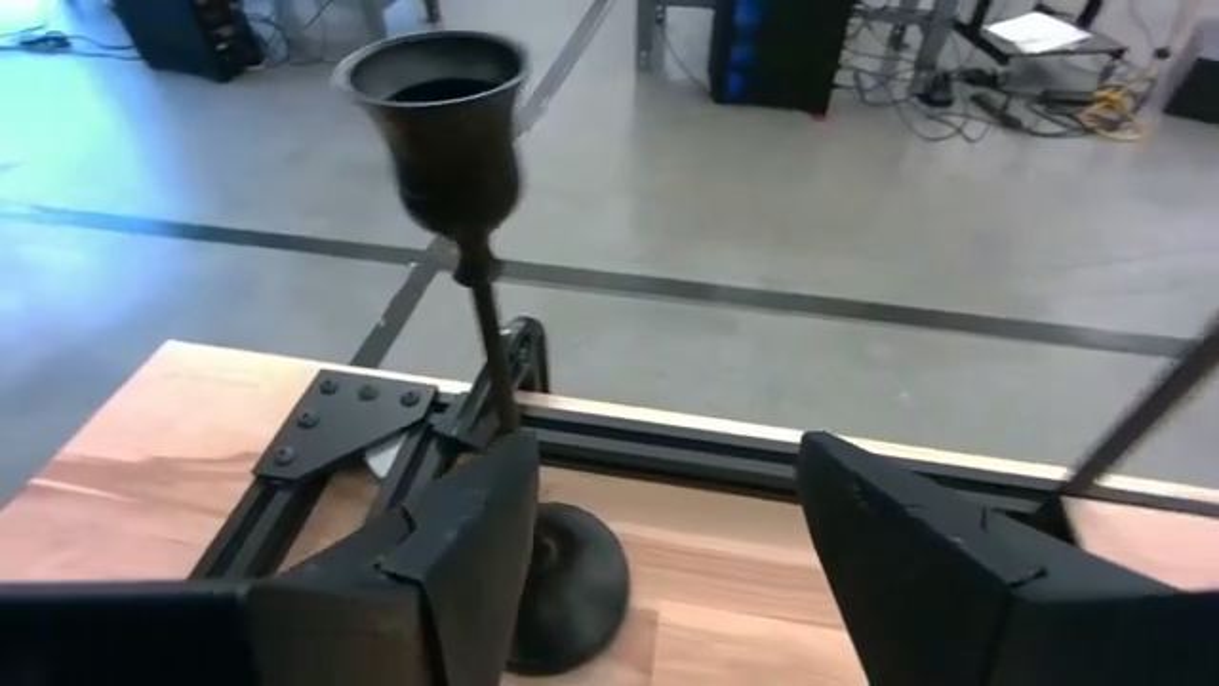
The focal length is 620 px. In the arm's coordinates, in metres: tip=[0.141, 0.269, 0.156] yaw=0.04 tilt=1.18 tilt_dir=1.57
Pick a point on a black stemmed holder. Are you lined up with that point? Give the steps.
Black stemmed holder: pixel (433, 82)
Spot straight below the gripper: below the image
Error right in the image ≈ -0.050 m
Error up in the image ≈ 0.057 m
Image right, in the arm's axes = (cos(yaw), sin(yaw)) = (cos(0.04), sin(0.04)) = (0.999, 0.040)
Image up, in the arm's axes = (-sin(yaw), cos(yaw)) = (-0.040, 0.999)
Move = error right · image right + error up · image up = -0.050 · (0.999, 0.040) + 0.057 · (-0.040, 0.999) = (-0.052, 0.055) m
Target = tip + move = (0.141, 0.269) + (-0.052, 0.055) = (0.089, 0.324) m
Distance to move = √((-0.052)² + 0.055²) = 0.076 m
Lined up (within 0.02 m)? 0.076 ≥ 0.02, so no
